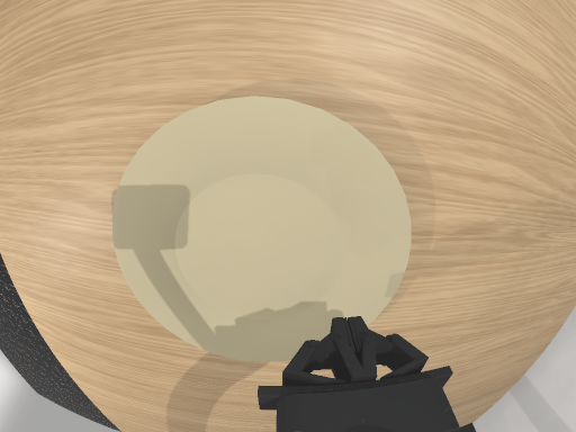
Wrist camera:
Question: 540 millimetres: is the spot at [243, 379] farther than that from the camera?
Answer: no

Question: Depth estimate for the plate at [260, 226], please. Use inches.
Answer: 6.2 inches

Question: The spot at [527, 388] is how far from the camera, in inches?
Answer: 12.0 inches

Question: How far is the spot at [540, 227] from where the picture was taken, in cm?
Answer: 17.3 centimetres

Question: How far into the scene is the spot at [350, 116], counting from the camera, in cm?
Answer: 13.6 centimetres

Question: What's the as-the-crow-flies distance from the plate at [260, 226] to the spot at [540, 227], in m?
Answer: 0.266 metres

